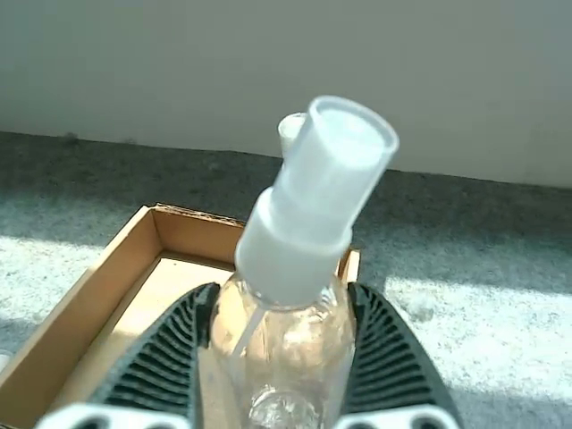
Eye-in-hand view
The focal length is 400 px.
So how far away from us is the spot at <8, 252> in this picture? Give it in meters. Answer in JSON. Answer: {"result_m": 0.30}
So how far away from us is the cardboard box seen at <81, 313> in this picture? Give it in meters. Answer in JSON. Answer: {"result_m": 0.23}
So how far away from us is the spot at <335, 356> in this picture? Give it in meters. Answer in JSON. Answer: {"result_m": 0.11}
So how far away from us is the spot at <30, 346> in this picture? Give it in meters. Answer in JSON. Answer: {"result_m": 0.20}
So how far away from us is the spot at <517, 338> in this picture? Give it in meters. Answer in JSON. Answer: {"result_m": 0.27}
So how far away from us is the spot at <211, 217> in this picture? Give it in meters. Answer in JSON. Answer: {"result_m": 0.28}
